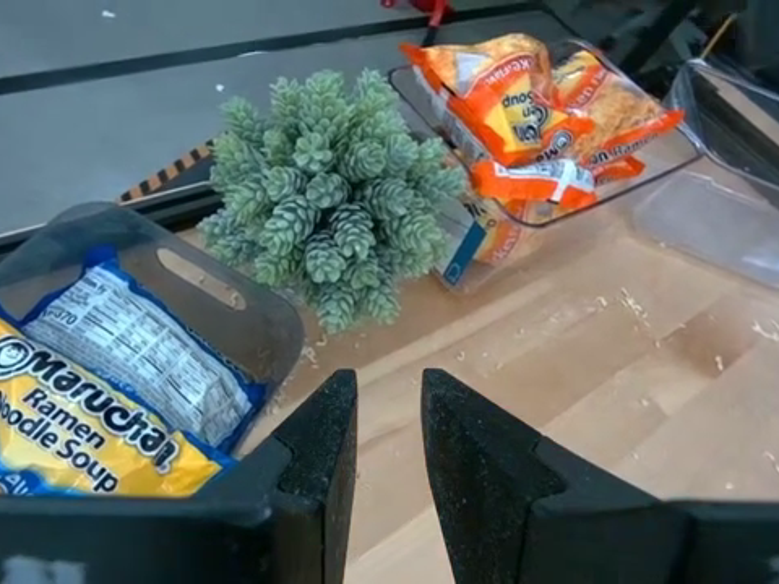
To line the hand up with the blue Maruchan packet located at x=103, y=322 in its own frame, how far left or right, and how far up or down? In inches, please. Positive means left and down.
5.2, 1.9

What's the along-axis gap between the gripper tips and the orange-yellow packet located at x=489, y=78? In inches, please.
11.3

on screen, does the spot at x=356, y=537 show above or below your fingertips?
below

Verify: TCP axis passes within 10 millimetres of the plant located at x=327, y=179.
no

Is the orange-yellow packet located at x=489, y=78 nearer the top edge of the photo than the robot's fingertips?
yes

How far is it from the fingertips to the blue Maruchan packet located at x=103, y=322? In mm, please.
208

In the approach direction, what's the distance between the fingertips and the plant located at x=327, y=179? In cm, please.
17.7

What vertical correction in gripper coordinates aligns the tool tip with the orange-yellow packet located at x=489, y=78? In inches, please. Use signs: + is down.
-2.9

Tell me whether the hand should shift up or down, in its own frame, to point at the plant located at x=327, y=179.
up

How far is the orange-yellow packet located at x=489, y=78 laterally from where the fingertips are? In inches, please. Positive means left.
-3.6

